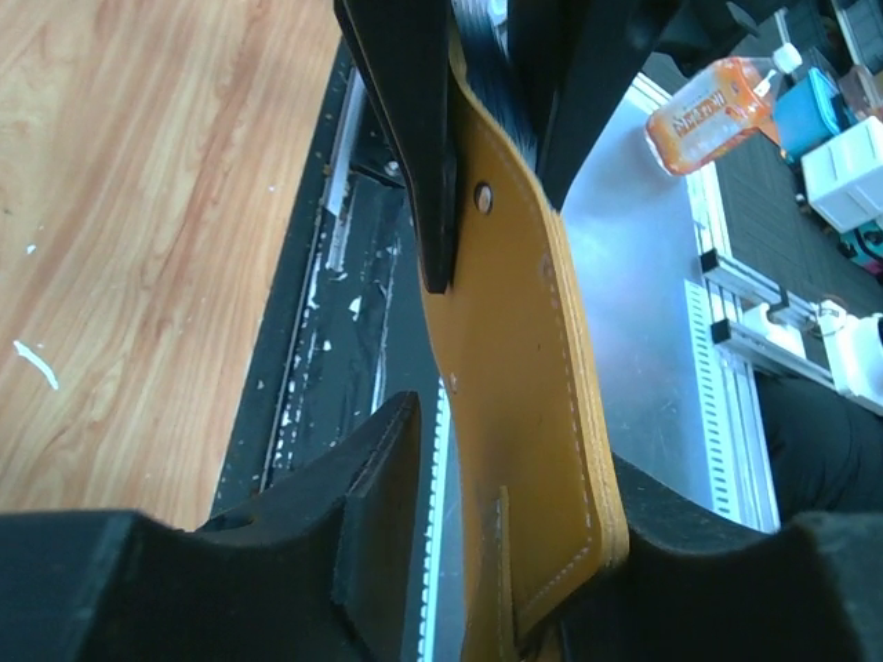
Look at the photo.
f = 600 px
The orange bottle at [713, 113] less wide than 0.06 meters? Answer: no
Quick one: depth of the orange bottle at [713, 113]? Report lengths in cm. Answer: 76.1
